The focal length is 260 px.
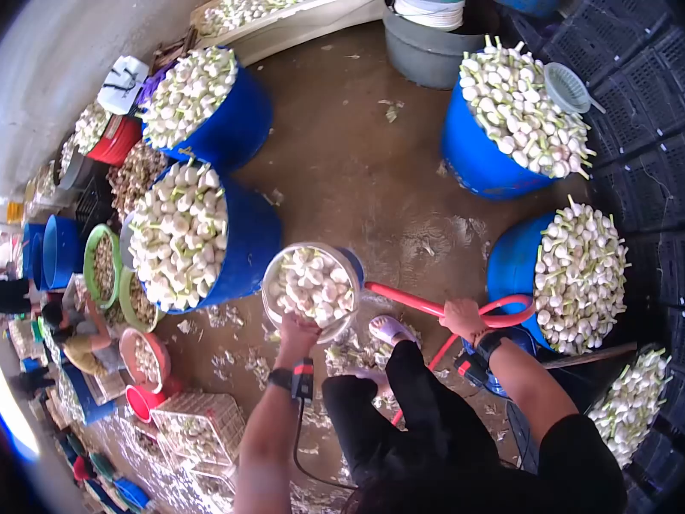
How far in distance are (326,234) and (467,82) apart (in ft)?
2.98

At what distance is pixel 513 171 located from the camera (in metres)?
0.74

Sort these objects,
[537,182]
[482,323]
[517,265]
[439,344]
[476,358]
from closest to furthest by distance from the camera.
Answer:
1. [476,358]
2. [482,323]
3. [537,182]
4. [517,265]
5. [439,344]

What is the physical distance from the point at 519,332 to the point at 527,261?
0.864 ft

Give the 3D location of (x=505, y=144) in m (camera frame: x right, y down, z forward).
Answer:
(0.527, -0.359, 0.675)

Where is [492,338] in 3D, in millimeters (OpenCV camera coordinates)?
(260, 144, 389)

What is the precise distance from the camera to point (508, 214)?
1121 mm

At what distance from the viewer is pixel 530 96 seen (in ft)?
2.15

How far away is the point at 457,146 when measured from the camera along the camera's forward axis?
98.1cm

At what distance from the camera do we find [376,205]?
120.6cm

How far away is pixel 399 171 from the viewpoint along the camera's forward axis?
119.0 centimetres

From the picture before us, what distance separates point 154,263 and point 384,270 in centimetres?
99.8

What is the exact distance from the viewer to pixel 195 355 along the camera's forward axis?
4.653 feet

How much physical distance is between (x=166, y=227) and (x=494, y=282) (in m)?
1.35

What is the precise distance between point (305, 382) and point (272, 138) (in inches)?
51.32

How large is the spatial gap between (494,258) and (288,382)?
41.20 inches

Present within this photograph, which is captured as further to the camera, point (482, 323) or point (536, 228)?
point (536, 228)

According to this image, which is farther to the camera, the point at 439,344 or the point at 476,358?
the point at 439,344

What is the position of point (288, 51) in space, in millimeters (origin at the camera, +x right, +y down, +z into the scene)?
(-359, -1326, 1296)

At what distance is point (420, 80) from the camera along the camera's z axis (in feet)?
3.90

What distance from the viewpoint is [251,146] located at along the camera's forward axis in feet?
4.12

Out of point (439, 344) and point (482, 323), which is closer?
point (482, 323)

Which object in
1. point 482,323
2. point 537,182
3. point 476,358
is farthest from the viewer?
point 537,182
